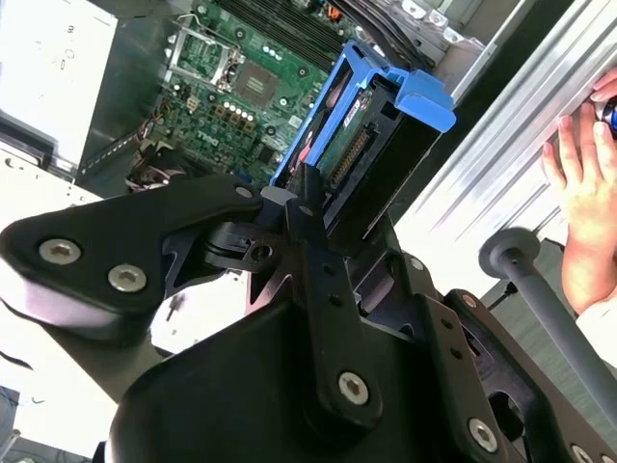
Query: the processor chip how wide
Answer in cm. Digits only.
Result: 4.1
Query: Range to the processor chip, in cm? Digits only.
Result: 41.8
